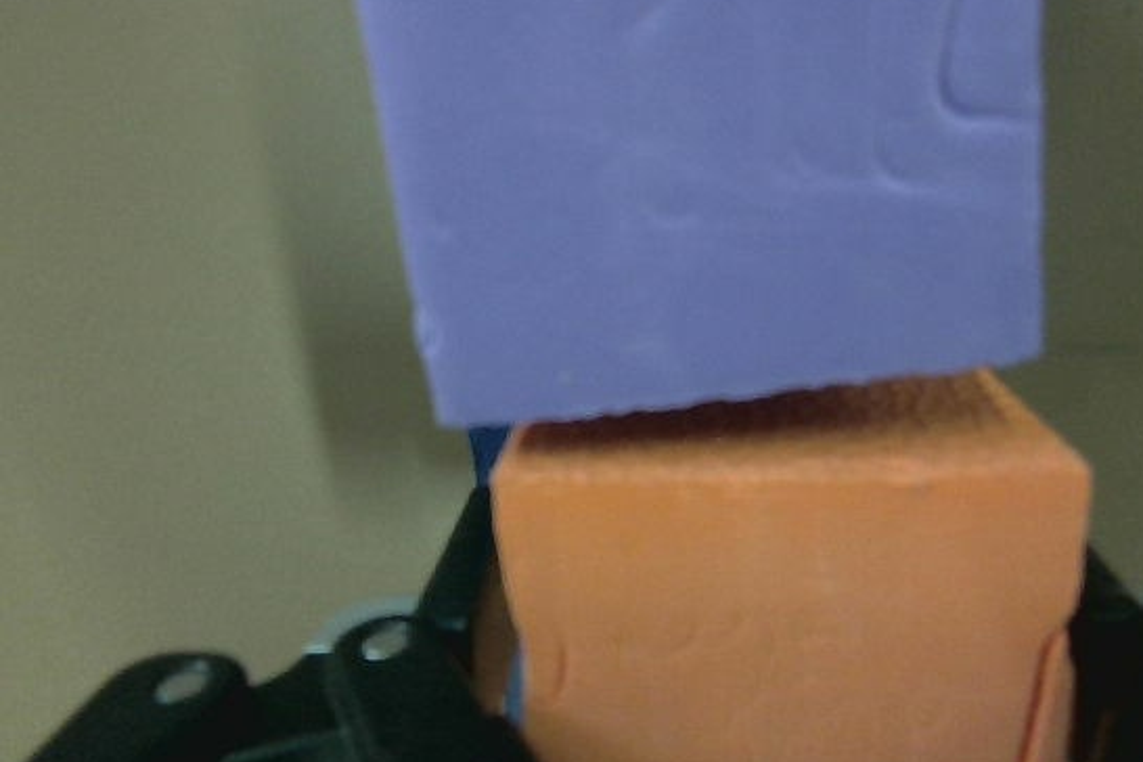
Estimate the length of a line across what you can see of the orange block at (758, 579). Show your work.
Physical span ≈ 5.8 cm
Edges: (503, 579), (1081, 579)
Apparent span = 1081 - 503 = 578 px
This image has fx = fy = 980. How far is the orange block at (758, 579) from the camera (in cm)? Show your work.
Distance from the camera = focal length * physical span / apparent span = 980 * 5.8 / 578 = 9.8 cm
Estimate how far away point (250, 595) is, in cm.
16.4
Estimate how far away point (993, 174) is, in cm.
7.8
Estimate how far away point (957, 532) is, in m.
0.096
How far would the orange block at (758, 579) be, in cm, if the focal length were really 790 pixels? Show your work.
Distance from the camera = focal length * physical span / apparent span = 790 * 5.8 / 578 = 7.9 cm
